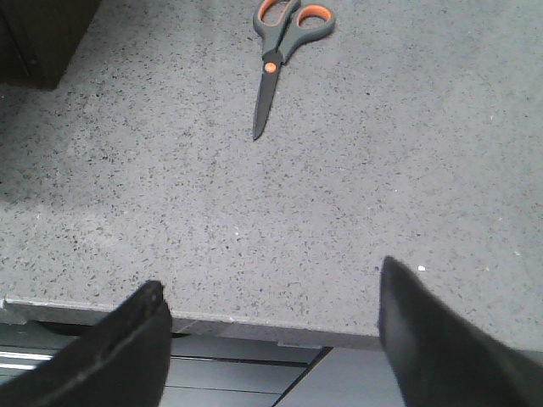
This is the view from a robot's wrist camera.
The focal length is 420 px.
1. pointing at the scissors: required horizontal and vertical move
right 0.9 cm, up 7.1 cm
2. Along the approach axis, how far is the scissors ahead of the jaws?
~33.4 cm
